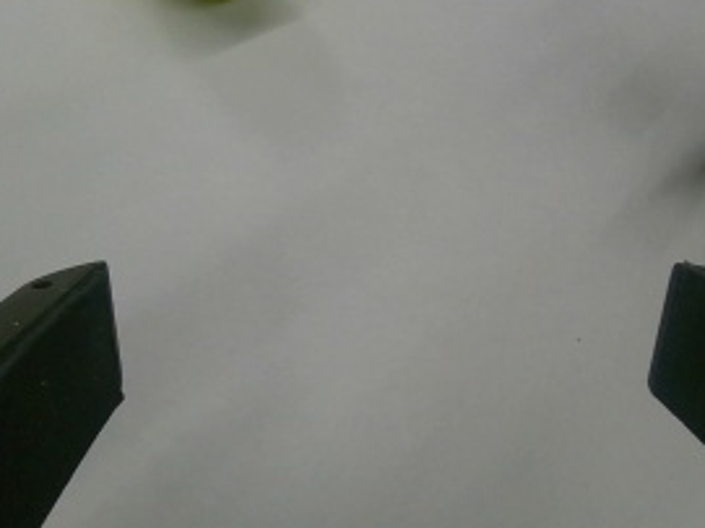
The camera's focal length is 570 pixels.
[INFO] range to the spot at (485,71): 28.9 cm.
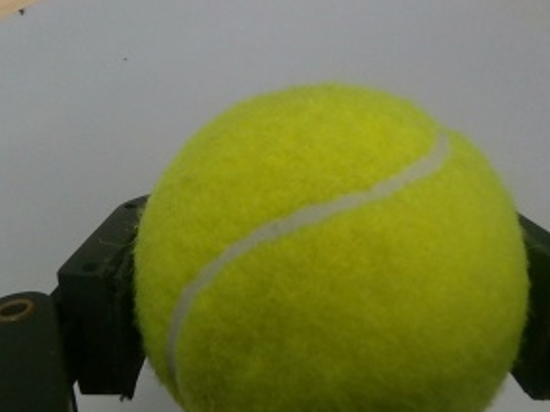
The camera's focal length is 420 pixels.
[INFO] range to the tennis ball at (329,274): 5.5 cm.
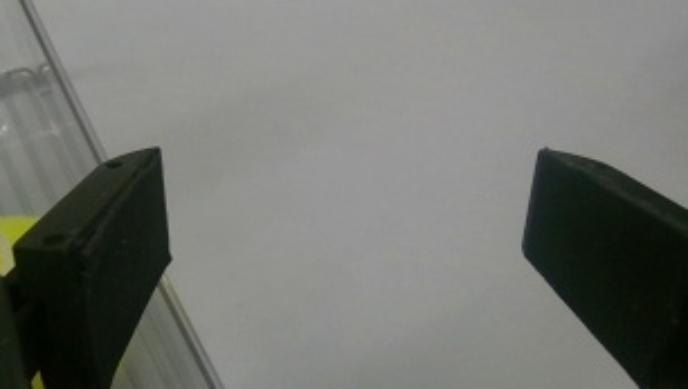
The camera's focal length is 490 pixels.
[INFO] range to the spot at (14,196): 19.2 cm.
